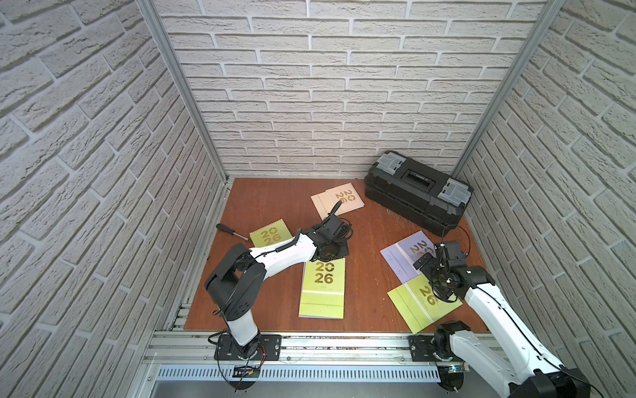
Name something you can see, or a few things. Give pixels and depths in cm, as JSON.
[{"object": "black handled screwdriver", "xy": [222, 227], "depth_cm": 102.4}, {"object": "black plastic toolbox", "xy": [432, 200], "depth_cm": 92.8}]
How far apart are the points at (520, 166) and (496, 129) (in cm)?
21.0
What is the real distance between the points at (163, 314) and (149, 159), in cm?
52.7
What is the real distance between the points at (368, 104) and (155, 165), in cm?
79.8
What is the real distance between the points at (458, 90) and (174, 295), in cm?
132.8
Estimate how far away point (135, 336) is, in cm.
70.1
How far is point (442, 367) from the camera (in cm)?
73.2
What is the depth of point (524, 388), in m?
0.407
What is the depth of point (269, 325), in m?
0.803
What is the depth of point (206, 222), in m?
1.112
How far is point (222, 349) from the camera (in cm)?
74.7
